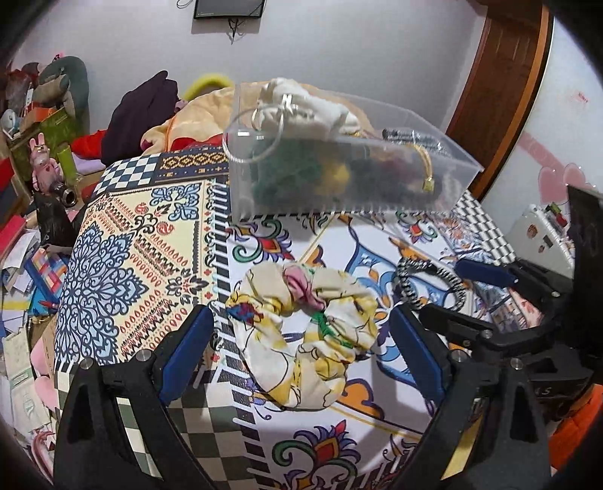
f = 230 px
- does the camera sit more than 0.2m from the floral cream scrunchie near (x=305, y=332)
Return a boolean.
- false
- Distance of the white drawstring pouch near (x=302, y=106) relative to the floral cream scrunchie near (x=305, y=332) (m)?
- ~0.129m
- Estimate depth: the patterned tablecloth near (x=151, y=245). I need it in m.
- ~0.152m
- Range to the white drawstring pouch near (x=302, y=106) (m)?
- ~0.114m
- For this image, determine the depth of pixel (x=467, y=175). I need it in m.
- ~0.192m
